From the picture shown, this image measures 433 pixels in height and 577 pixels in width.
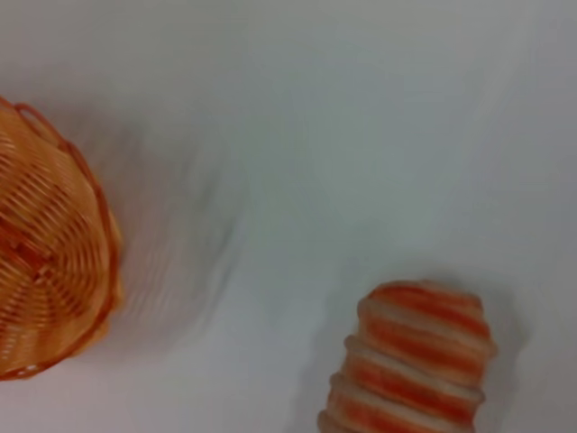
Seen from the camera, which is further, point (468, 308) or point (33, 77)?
point (33, 77)

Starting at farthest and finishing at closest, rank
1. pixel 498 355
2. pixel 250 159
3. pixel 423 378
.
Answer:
pixel 250 159, pixel 498 355, pixel 423 378

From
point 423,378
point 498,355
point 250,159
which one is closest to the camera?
point 423,378

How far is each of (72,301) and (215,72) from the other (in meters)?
0.148

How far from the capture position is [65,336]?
278mm

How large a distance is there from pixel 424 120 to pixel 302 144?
0.065 meters

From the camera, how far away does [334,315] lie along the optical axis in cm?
27.1

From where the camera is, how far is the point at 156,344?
284 millimetres

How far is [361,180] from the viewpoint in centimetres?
28.4

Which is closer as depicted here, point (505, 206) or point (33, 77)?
point (505, 206)

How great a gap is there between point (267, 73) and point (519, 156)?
14.1 cm

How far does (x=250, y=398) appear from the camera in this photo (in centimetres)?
27.0

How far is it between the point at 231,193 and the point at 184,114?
2.21 inches

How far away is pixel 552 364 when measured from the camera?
0.250 metres

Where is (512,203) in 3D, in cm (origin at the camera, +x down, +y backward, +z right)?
(-0.7, -26.8, 10.6)

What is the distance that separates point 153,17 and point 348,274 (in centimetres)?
19.3

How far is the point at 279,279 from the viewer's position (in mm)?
280

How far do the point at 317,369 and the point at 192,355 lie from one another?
6.5cm

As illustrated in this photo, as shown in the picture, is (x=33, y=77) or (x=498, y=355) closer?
(x=498, y=355)

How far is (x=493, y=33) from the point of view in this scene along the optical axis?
0.289 metres

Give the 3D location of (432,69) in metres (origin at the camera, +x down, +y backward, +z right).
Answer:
(-0.078, -0.291, 0.073)

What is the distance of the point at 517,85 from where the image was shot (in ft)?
0.921

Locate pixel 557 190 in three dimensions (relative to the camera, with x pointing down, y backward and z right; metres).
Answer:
(-0.013, -0.266, 0.127)
